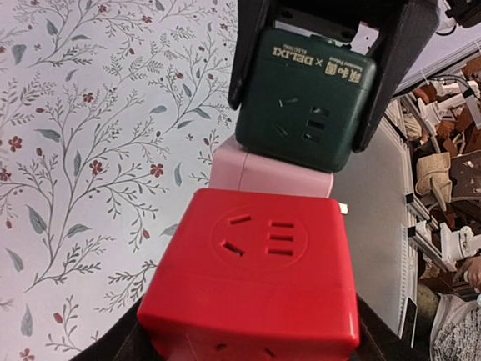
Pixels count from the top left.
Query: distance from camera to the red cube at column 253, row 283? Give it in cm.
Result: Approximately 7.2 cm
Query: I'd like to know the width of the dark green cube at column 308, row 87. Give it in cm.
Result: Approximately 5.2 cm
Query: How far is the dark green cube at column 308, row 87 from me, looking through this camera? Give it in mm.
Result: Approximately 118 mm
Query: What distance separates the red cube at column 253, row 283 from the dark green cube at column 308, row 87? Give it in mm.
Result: Approximately 83 mm
